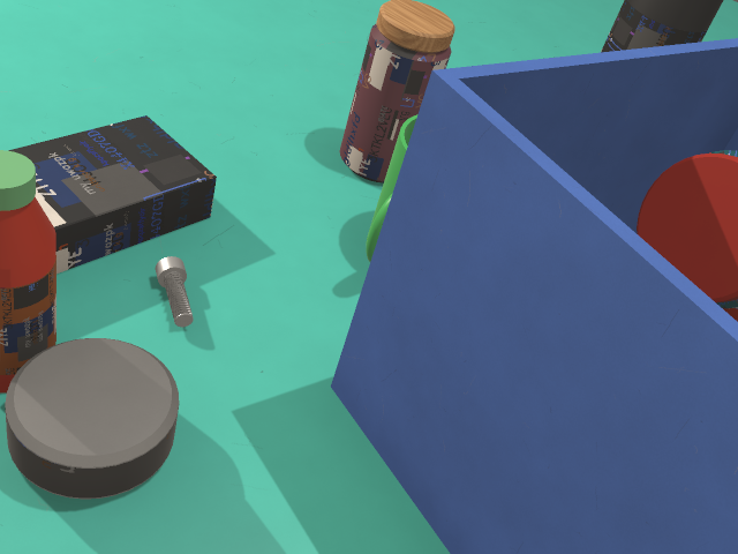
### i need the depth for the can @ [91, 418]
(Unit: cm)
41.9 cm from the camera.

### Tell me the depth offset from the spot at [556, 464] to the box @ [92, 189]. (Unit: cm)
About 17.5 cm.

### In this picture, how far from the camera is the jar @ [393, 82] in cm?
63.3 cm, roughly.

